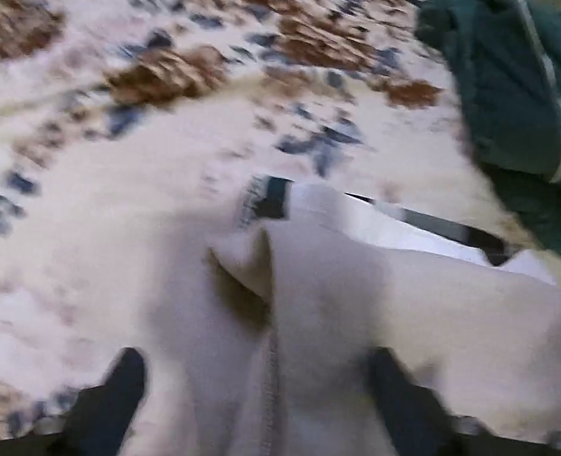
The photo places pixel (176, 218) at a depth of 30cm.
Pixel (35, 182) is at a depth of 28cm.
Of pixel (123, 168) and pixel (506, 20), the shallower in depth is pixel (123, 168).
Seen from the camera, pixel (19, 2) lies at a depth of 40cm.
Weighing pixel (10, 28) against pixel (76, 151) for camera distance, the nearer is pixel (76, 151).
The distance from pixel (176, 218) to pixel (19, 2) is 51cm.
